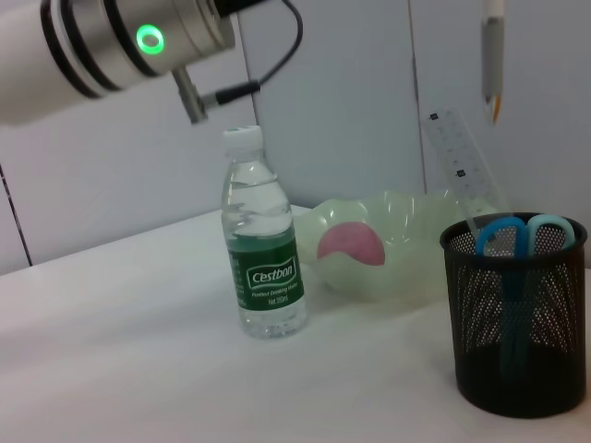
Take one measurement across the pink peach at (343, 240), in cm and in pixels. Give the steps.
Physical size ≈ 6.0 cm
Edges: (321, 238), (382, 245)
Apparent size = √((382 − 321)² + (245 − 238)²) = 61 px
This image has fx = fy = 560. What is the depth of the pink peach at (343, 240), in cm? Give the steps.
Distance = focal length × physical size / apparent size = 560 × 6.0 / 61 = 55.1 cm
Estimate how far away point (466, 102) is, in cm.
58.5
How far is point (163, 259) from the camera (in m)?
0.739
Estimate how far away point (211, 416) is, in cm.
38.9
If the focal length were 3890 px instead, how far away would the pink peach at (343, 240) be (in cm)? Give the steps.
Distance = focal length × physical size / apparent size = 3890 × 6.0 / 61 = 382.6 cm
